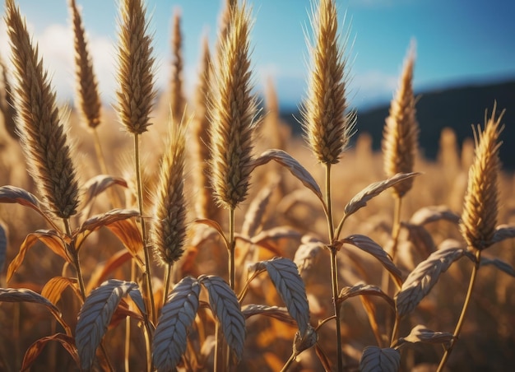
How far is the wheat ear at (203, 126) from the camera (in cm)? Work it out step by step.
Edge pixels: (203, 38), (211, 219)
True size ≈ 14.7 cm
Apparent size = √((211 − 203)² + (219 − 38)²) = 181 px
Focal length ≈ 550 px
Depth = focal length × true size / apparent size = 550 × 14.7 / 181 = 44.7 cm
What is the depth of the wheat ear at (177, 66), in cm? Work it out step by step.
Edge pixels: (177, 10), (177, 122)
True size ≈ 10.9 cm
Apparent size = 122 − 10 = 112 px
Depth = focal length × true size / apparent size = 550 × 10.9 / 112 = 53.5 cm
